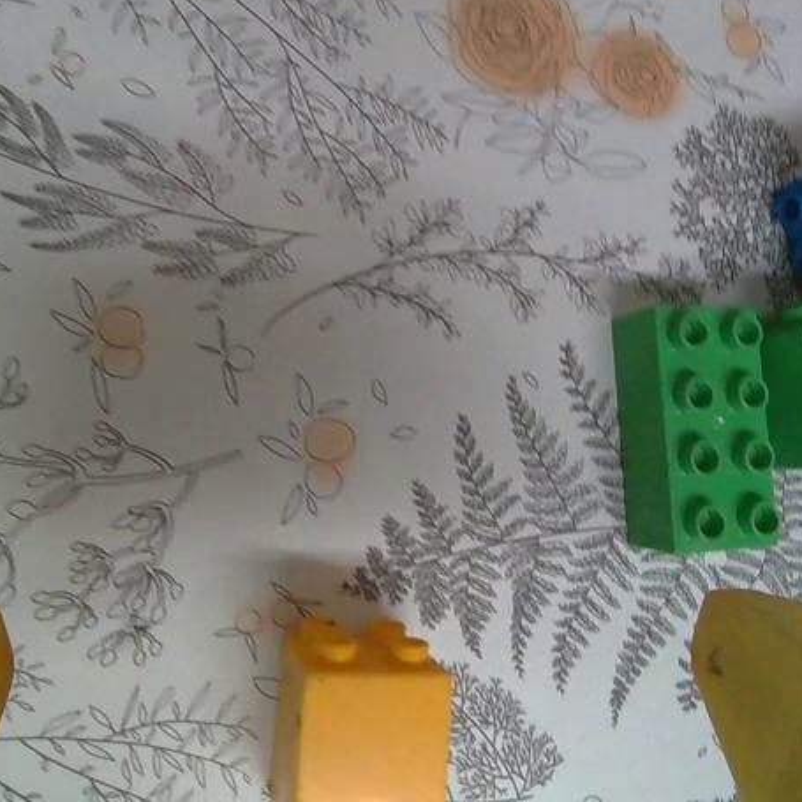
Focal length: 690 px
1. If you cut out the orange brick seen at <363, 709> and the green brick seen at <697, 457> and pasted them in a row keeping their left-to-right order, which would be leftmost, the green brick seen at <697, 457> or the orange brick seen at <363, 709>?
the orange brick
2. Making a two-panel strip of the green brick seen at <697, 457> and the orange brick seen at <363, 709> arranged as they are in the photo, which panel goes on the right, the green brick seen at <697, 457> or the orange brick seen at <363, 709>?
the green brick
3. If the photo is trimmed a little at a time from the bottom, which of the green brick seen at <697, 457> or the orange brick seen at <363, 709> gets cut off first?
the orange brick
